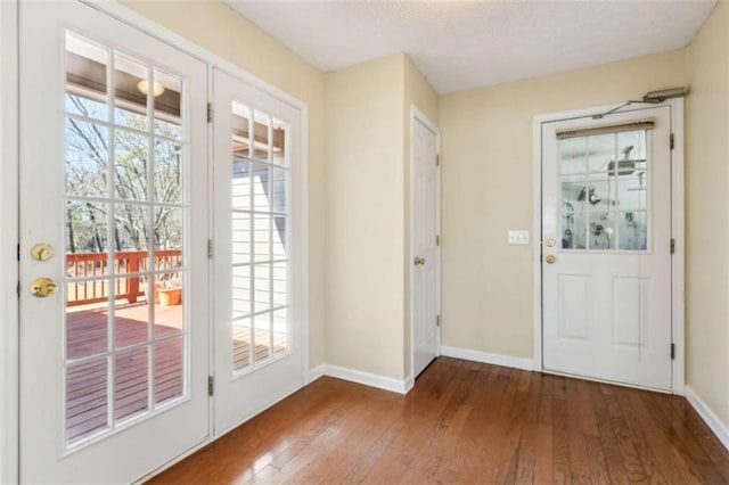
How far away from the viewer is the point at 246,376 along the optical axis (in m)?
2.21

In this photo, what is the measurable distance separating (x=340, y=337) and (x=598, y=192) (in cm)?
230

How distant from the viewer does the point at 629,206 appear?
2670mm

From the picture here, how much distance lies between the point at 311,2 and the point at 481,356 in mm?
2966

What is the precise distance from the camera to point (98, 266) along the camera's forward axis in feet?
5.01

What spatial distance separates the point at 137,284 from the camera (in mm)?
1677

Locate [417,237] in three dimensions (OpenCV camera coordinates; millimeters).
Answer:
(422, -41, 2861)

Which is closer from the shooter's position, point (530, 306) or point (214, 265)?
point (214, 265)

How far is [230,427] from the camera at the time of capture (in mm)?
2082

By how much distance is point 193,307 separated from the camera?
1.90 metres

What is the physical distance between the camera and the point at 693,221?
2389 mm

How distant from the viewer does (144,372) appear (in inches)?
67.1

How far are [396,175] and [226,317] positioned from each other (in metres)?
1.47

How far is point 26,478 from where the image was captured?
131 centimetres

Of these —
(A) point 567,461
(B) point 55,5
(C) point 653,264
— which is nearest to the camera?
(B) point 55,5

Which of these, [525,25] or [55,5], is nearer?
[55,5]

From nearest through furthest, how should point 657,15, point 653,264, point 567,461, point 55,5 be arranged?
point 55,5, point 567,461, point 657,15, point 653,264

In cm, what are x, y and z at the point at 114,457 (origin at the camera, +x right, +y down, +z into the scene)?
(-108, 93, 155)

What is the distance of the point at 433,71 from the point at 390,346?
2175 millimetres

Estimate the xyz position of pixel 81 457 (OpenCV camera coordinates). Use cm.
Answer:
(-115, 87, 145)

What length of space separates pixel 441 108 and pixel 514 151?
789mm

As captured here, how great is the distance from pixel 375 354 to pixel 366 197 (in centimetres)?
119

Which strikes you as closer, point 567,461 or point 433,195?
point 567,461
